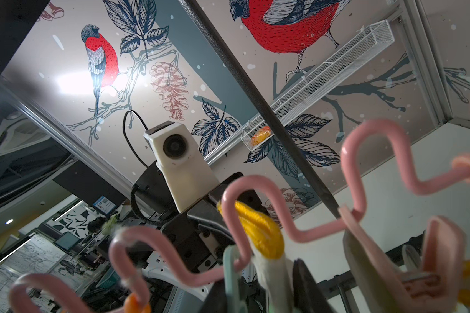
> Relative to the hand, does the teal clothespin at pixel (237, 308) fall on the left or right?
Left
